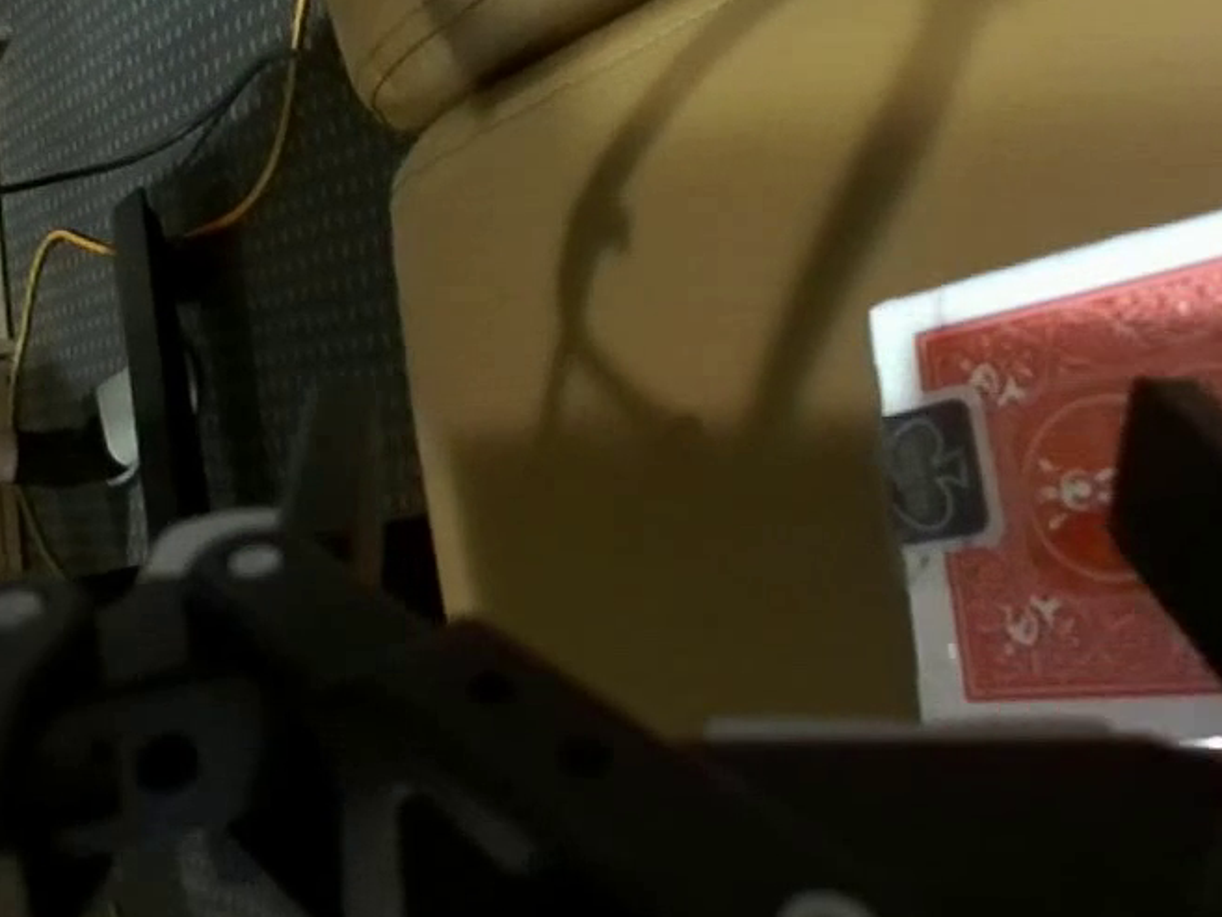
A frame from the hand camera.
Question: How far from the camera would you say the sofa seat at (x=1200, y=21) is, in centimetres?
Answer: about 21.9 centimetres

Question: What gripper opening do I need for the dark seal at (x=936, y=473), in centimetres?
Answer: about 1.4 centimetres

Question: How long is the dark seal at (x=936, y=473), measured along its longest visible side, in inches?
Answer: about 0.8 inches

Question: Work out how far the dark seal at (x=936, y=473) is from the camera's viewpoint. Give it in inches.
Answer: about 7.8 inches

